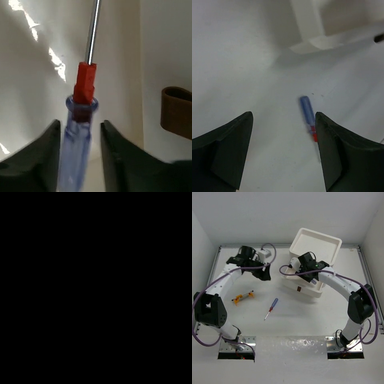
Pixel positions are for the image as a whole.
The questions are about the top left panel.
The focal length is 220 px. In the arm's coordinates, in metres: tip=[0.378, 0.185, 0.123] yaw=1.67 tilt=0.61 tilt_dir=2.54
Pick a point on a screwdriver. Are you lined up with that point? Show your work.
Screwdriver: pixel (80, 139)
Where the gripper would land if it went straight down: (53, 92)
Gap right in the image ≈ -0.011 m (measured parallel to the ground, though from here the point appears right of the landing spot)
Gap up in the image ≈ 0.006 m (measured parallel to the ground, though from here the point appears below the landing spot)
Image right, in the arm's axes = (cos(yaw), sin(yaw)) = (cos(1.67), sin(1.67)) = (-0.099, 0.995)
Image up, in the arm's axes = (-sin(yaw), cos(yaw)) = (-0.995, -0.099)
Move = gap right × image right + gap up × image up = -0.011 × (-0.099, 0.995) + 0.006 × (-0.995, -0.099) = (-0.005, -0.012) m
New position = tip + move = (0.378, 0.185) + (-0.005, -0.012) = (0.373, 0.173) m
Distance to move = √((-0.005)² + (-0.012)²) = 0.013 m
Lined up (within 0.02 m)? 0.013 < 0.02, so yes
